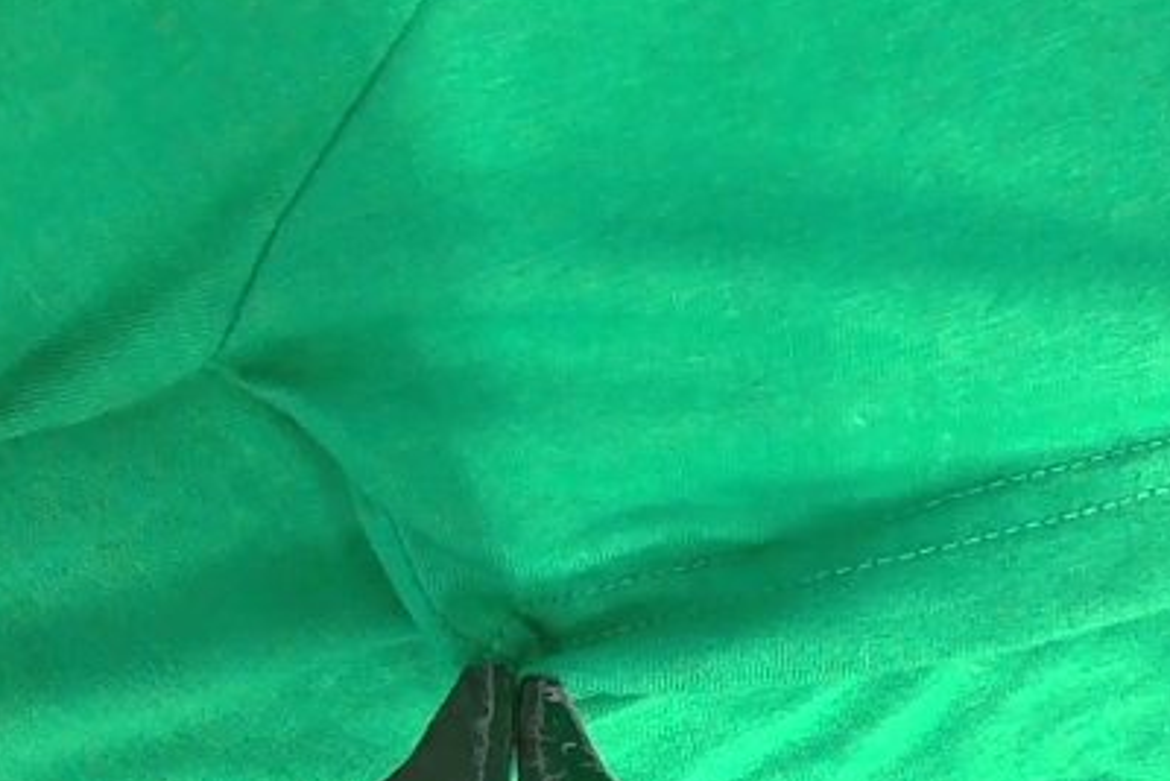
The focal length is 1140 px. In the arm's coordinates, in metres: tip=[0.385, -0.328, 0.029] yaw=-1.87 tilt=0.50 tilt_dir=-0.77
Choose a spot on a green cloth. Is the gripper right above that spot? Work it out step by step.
Green cloth: at (852, 308)
Spot straight below the gripper: (519, 702)
Error right in the image ≈ 0.043 m
Error up in the image ≈ 0.049 m
Image right, in the arm's axes = (cos(yaw), sin(yaw)) = (cos(-1.87), sin(-1.87)) = (-0.295, -0.956)
Image up, in the arm's axes = (-sin(yaw), cos(yaw)) = (0.956, -0.295)
Move = error right × image right + error up × image up = 0.043 × (-0.295, -0.956) + 0.049 × (0.956, -0.295) = (0.034, -0.056) m
Goal = tip + move = (0.385, -0.328) + (0.034, -0.056) = (0.419, -0.384) m
Distance to move = √(0.034² + (-0.056)²) = 0.066 m
Lined up (within 0.02 m)? 0.066 ≥ 0.02, so no
